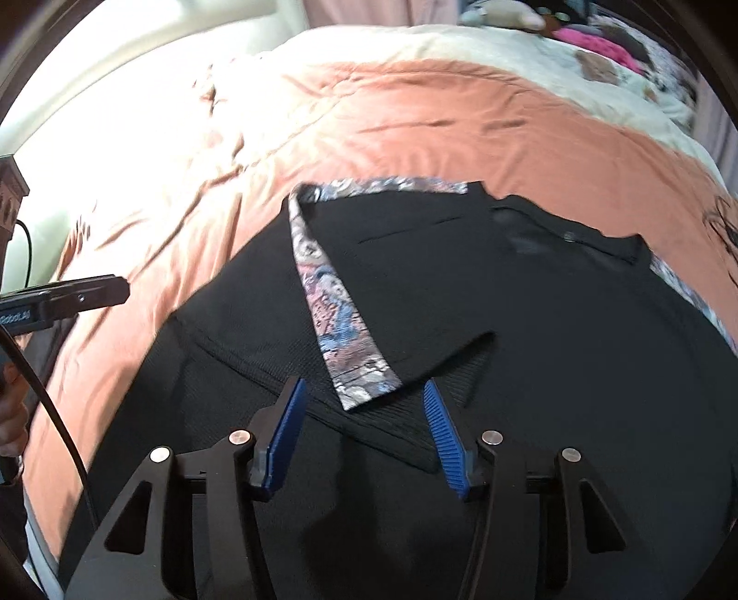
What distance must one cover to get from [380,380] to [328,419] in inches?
1.52

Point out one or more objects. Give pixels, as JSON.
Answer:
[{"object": "black shirt", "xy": [508, 323]}]

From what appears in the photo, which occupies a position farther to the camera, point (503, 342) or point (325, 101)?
point (325, 101)

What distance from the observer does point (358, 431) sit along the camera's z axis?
15.5 centimetres

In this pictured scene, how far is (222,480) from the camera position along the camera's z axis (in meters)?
0.054

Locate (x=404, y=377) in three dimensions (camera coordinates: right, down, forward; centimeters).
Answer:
(2.4, 4.0, 16.6)

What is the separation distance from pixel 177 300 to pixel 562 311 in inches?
15.43

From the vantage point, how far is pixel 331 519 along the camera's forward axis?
0.437ft

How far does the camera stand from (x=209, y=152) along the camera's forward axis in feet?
1.589

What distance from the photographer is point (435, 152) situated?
37.6cm

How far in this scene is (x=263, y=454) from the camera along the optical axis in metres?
0.066

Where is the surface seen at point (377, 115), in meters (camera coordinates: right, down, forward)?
(0.024, -0.359, 0.448)

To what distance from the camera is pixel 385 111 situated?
44.5 centimetres

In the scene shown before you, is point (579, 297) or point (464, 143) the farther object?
point (464, 143)

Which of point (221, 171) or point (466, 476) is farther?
point (221, 171)

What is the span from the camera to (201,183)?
0.441 meters

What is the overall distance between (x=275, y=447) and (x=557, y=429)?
187mm

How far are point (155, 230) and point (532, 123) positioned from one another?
703mm
